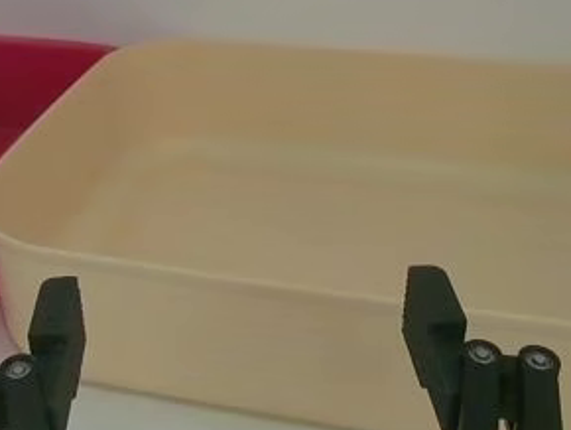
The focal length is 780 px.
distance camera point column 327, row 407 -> About 0.321 m.
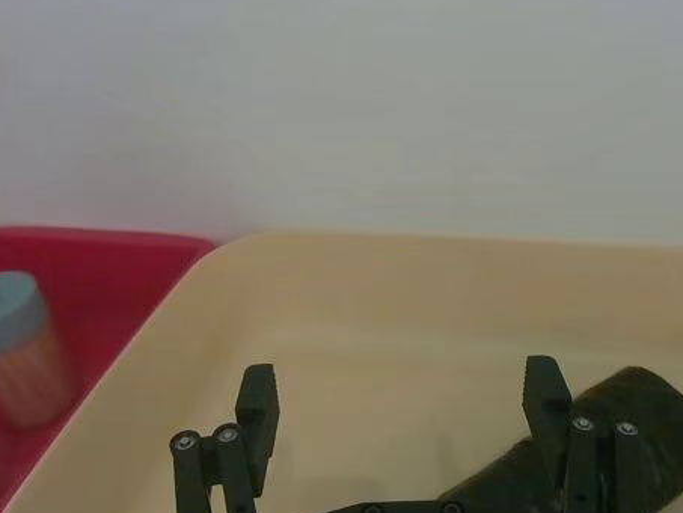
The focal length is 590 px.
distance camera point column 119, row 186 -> About 0.415 m.
